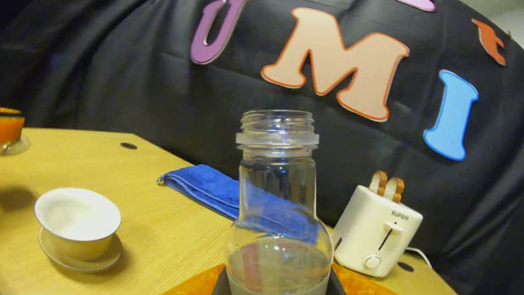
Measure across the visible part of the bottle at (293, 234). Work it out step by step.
Physical size: about 5.0 cm
Opposite edges: (232, 229), (331, 238)
Apparent size = sqrt((331 - 232)^2 + (238 - 229)^2) = 99 px
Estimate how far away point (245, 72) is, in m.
0.55
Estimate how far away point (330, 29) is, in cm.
48.5
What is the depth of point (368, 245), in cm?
33.7
